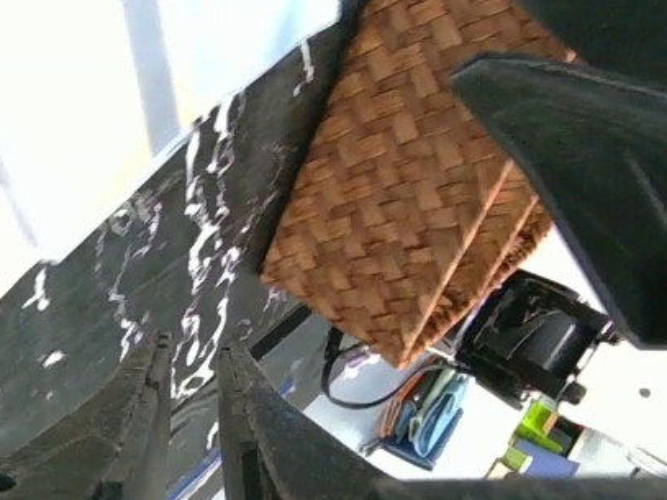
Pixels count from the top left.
the point at (230, 81) / the holder at pixel (397, 135) distance	8.5 centimetres
the holder at pixel (397, 135) rearward offset from the point at (230, 81)	6.4 centimetres
deeper object, the point at (0, 225) vs the point at (251, 69)	the point at (251, 69)
the point at (648, 258) z distance from camera	17.8 centimetres
